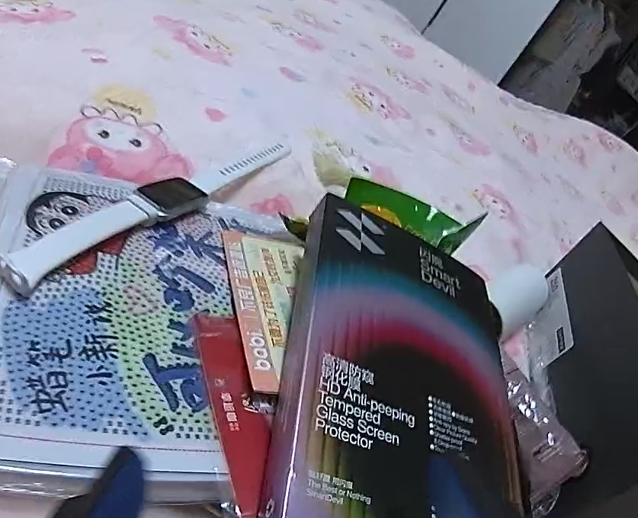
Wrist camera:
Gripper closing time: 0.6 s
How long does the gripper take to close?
The gripper takes 0.6 s to close.
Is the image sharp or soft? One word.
Soft
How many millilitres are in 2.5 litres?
2500 millilitres
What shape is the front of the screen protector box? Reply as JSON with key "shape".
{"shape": "rectangle"}
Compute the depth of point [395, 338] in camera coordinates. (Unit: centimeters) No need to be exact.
18 centimeters
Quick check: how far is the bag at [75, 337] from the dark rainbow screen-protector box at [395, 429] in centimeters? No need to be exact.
12 centimeters
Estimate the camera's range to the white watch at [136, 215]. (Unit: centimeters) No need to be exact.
20 centimeters
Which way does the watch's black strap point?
The watch's strap is white, not black, and it runs from lower left to upper right.
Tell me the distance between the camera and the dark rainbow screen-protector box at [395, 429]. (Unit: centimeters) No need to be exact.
15 centimeters
